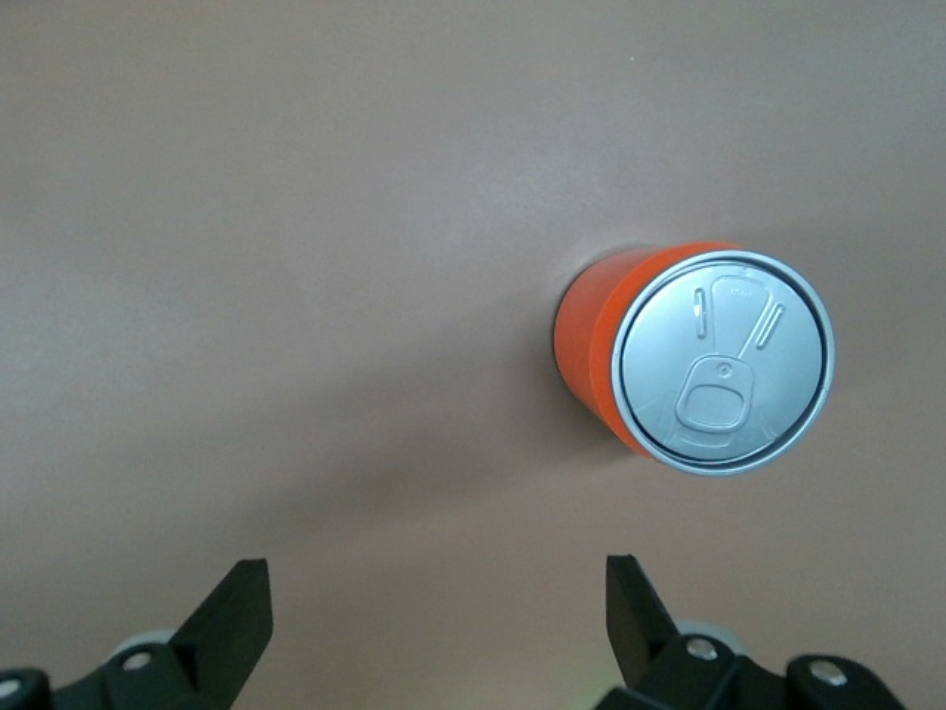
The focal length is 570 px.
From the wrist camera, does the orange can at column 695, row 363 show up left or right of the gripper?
Right.
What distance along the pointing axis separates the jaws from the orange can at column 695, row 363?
Roughly 25.3 centimetres.
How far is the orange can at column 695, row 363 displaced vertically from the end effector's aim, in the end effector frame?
Up 2.6 centimetres.
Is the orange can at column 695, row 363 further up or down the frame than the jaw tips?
Up.
